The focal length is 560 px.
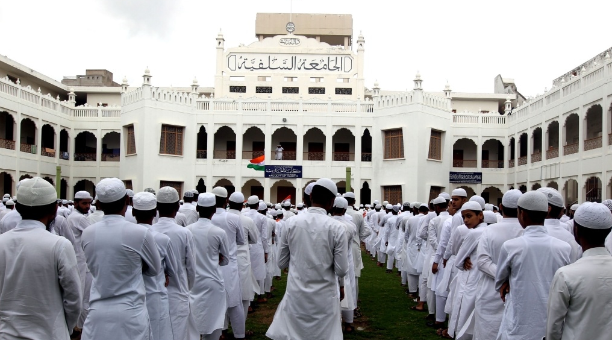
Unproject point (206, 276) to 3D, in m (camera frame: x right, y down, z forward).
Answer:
(-0.96, 1.04, 5.47)

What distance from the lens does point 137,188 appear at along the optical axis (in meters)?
26.2

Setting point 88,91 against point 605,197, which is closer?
point 605,197

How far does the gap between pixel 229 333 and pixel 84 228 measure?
223 cm

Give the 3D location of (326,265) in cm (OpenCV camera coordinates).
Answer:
(16, 71, 416)

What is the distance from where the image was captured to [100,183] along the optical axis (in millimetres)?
3640

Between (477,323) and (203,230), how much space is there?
2.66m

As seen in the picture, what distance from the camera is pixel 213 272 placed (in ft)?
18.0

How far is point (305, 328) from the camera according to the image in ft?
13.5

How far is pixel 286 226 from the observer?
438cm

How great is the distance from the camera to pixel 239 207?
7285 mm

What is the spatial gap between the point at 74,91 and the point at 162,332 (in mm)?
33000

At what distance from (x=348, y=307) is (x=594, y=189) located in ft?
57.1

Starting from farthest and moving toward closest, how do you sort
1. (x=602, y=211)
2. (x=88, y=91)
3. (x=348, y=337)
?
(x=88, y=91)
(x=348, y=337)
(x=602, y=211)

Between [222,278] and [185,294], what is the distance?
918 millimetres

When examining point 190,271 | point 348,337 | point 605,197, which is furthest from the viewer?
point 605,197

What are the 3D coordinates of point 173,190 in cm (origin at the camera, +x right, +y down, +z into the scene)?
(-108, 17, 459)

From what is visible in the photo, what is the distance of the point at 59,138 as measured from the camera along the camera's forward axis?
2943 cm

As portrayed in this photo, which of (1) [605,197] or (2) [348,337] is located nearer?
(2) [348,337]

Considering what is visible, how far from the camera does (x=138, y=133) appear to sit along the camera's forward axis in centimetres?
2634

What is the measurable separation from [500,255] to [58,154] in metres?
28.2

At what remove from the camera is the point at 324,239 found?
416 centimetres

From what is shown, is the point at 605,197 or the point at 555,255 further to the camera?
the point at 605,197
